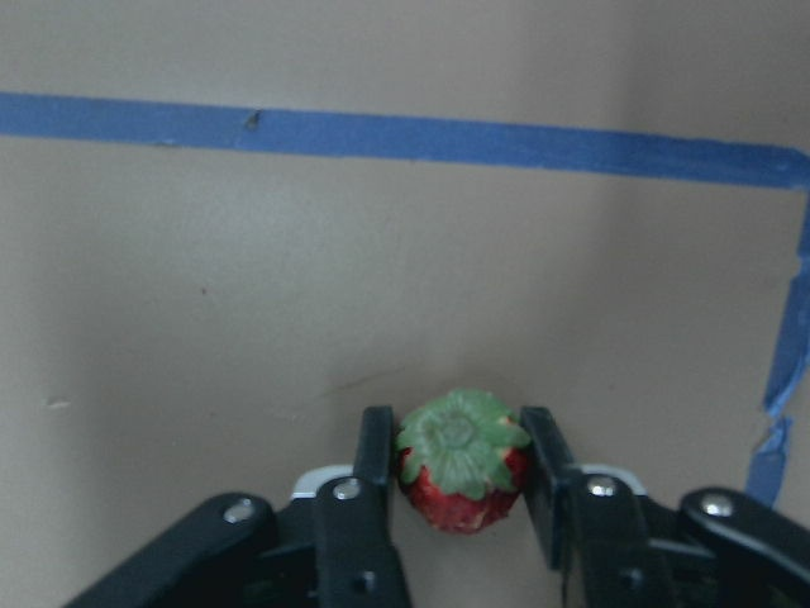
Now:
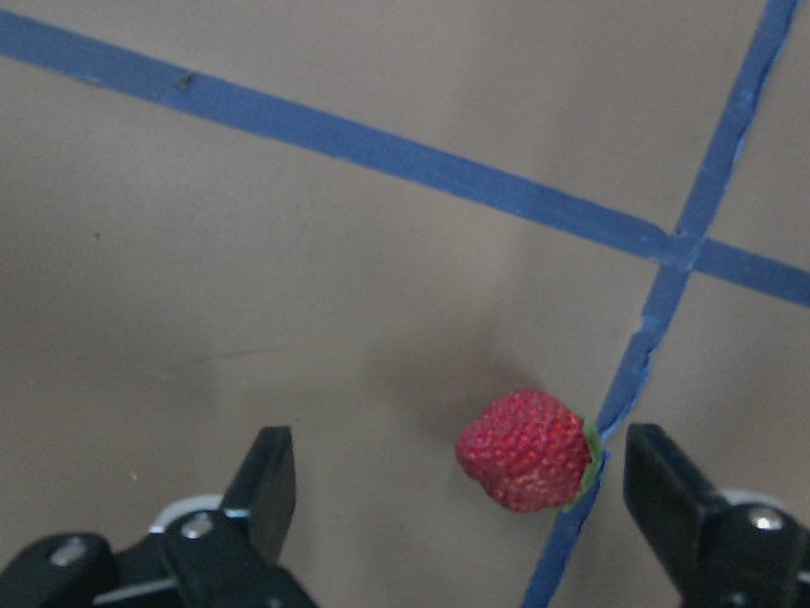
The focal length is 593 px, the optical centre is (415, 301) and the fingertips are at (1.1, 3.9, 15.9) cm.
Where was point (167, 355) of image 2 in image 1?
[292, 395]
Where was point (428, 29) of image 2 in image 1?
[482, 0]
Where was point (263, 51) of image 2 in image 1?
[321, 70]
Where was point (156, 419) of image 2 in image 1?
[294, 461]
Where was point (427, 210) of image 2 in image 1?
[523, 193]
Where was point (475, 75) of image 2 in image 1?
[542, 35]
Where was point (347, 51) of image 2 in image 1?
[404, 46]
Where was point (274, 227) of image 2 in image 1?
[368, 246]
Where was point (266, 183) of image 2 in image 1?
[351, 202]
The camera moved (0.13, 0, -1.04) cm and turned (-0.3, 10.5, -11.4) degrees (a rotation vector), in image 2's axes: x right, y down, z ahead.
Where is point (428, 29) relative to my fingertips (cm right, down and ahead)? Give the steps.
Match in image 1: (482, 0)
Lens distortion: small
With the camera's turn undone = (482, 0) rotated by (0.3, -10.5, 11.4) degrees = (432, 8)
Parallax in y = 8 - 29 = -21 px
Pixels from centre = 8 - 301 = -293 px
Depth = (focal length * move down - pixels from centre * move ahead) / parallax = (593 * 0 - (-293) * (-1.04)) / (-21) = (0 - 304.72) / (-21) = -304.72 / (-21) = 14.5 cm
Right of the camera = (x - centre x) * depth / focal length = (428 - 415) * 14.5 / 593 = 0.3 cm
Down from the camera = (y - centre y) * depth / focal length = (29 - 301) * 14.5 / 593 = -6.7 cm
From the fingertips = (right, down, depth) - fingertips = (0.3, -6.7, 14.5) - (1.1, 3.9, 15.9) = (-0.8, -10.6, -1.4) cm
Between the fingers? no
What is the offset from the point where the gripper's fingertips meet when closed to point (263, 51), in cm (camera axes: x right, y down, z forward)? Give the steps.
Match in image 1: (321, 70)
Lens distortion: small
With the camera's turn undone = (321, 70) rotated by (0.3, -10.5, 11.4) degrees = (256, 31)
Parallax in y = 31 - 51 = -20 px
Pixels from centre = 31 - 301 = -270 px
Depth = (focal length * move down - pixels from centre * move ahead) / parallax = (593 * 0 - (-270) * (-1.04)) / (-20) = (0 - 280.8) / (-20) = -280.8 / (-20) = 14.0 cm
Right of the camera = (x - centre x) * depth / focal length = (263 - 415) * 14.0 / 593 = -3.6 cm
Down from the camera = (y - centre y) * depth / focal length = (51 - 301) * 14.0 / 593 = -5.9 cm
From the fingertips = (right, down, depth) - fingertips = (-3.6, -5.9, 14.0) - (1.1, 3.9, 15.9) = (-4.7, -9.8, -1.9) cm
Between the fingers? no
